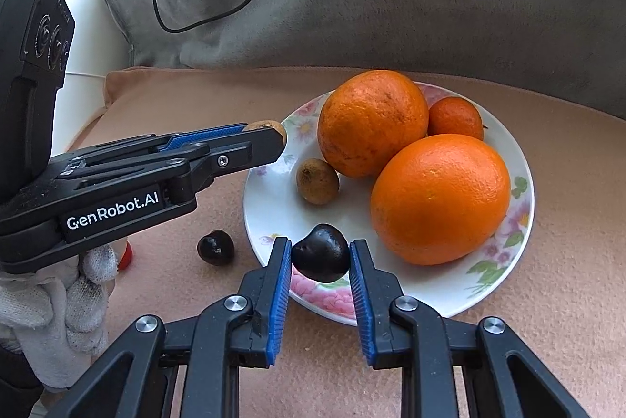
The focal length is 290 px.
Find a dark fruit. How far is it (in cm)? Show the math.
Position in the image: (321, 259)
Opposite edges: (302, 274), (344, 238)
Size in pixels = sqrt((344 - 302)^2 + (274 - 238)^2) = 55 px
Real size ≈ 2.3 cm
Depth = focal length * real size / size in pixels = 290 * 2.3 / 55 = 12.1 cm
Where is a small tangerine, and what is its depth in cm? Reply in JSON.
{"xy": [455, 117], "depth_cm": 15.8}
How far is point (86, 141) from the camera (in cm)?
35.4
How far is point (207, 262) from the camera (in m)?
0.180
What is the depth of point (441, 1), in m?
0.173
